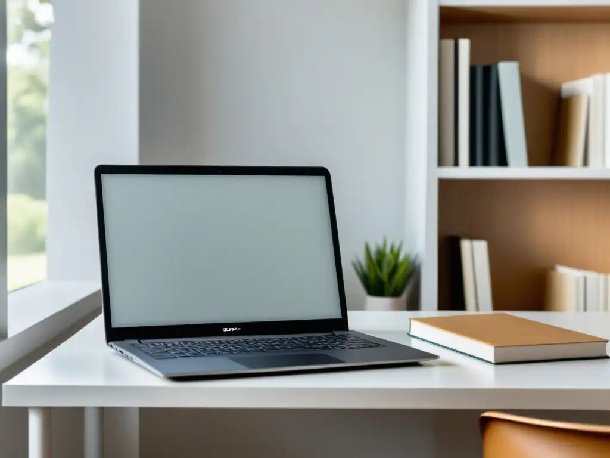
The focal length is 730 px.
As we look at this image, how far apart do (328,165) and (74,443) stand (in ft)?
3.26

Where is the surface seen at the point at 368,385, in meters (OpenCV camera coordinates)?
(0.07, 0.18, 0.86)

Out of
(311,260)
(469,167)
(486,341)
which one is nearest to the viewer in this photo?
(486,341)

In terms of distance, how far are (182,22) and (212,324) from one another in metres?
1.20

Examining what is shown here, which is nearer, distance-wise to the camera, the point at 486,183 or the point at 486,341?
the point at 486,341

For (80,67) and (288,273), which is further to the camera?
(80,67)

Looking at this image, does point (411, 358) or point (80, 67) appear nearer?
point (411, 358)

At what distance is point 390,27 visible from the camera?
207 centimetres

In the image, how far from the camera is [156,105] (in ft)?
6.72

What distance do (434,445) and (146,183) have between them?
3.46ft

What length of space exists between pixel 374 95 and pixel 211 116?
47 centimetres

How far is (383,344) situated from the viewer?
41.4 inches

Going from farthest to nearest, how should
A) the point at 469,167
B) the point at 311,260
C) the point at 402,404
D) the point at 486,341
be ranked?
1. the point at 469,167
2. the point at 311,260
3. the point at 486,341
4. the point at 402,404

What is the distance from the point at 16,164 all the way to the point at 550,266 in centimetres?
144

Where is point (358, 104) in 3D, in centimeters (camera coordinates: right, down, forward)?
(15, -35, 208)

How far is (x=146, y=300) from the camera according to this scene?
1092mm

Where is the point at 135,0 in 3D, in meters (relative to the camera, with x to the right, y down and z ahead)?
(-0.45, -0.61, 1.95)

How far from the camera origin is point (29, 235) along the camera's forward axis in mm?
1796

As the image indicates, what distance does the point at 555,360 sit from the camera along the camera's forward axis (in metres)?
1.02

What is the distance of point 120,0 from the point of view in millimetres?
1951

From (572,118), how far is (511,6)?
344 millimetres

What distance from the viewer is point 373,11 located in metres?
2.07

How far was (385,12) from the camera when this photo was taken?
81.4 inches
